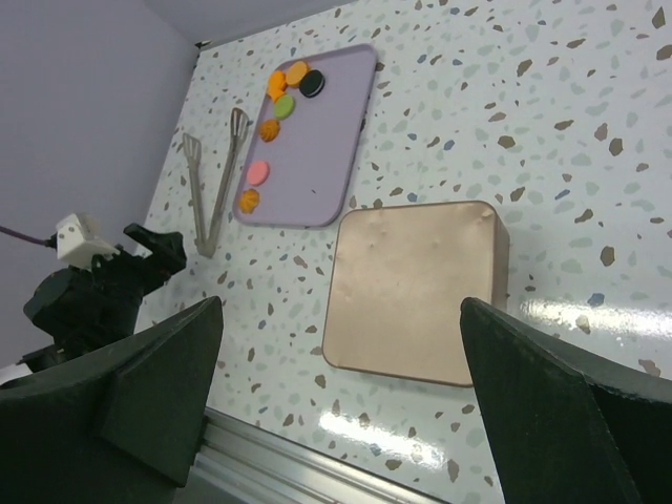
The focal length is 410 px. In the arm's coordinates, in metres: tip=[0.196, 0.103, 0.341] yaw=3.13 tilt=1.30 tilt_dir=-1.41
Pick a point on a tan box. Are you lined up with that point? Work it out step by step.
Tan box: pixel (415, 289)
Spot straight below the gripper: (515, 379)
Error right in the picture ≈ -0.072 m
Error up in the picture ≈ 0.086 m
Picture right, in the arm's axes = (cos(yaw), sin(yaw)) = (cos(3.13), sin(3.13)) = (-1.000, 0.012)
Picture up, in the arm's axes = (-sin(yaw), cos(yaw)) = (-0.012, -1.000)
Move = error right * picture right + error up * picture up = -0.072 * (-1.000, 0.012) + 0.086 * (-0.012, -1.000) = (0.071, -0.087) m
Goal = tip + move = (0.196, 0.103) + (0.071, -0.087) = (0.267, 0.016) m
Length of the move = sqrt(0.071^2 + (-0.087)^2) = 0.112 m
Lined up (within 0.02 m)? 0.112 >= 0.02, so no
